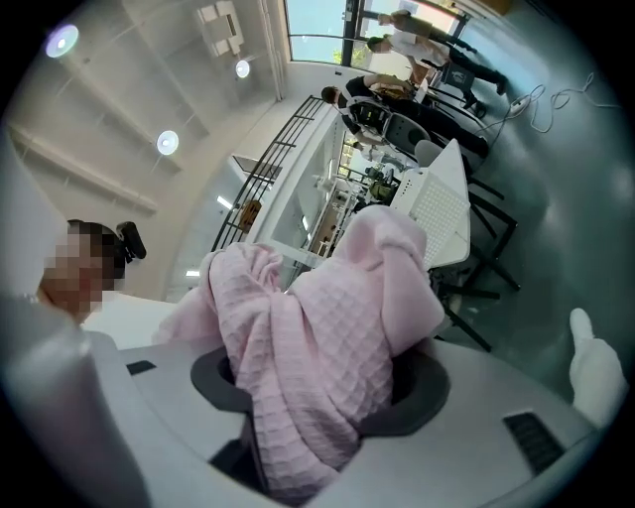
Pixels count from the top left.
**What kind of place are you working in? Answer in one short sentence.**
It is a bright indoor workspace with a smooth floor, large windows and a railing.

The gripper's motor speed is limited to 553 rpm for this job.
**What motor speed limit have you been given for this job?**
553 rpm

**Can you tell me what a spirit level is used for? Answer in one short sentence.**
A spirit level is used to check whether a surface is perfectly horizontal or vertical.

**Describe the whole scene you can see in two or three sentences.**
A piece of pink textured fabric is bunched up between the black fingers at the front of the view. Beyond it are a white perforated container, chairs and several people in a bright room with large windows. The view is tilted and has the curved look of a wide-angle lens.

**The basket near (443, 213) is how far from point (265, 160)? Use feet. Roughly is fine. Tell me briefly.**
Around 15 ft, point to point.

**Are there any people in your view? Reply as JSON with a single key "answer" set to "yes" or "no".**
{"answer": "yes"}

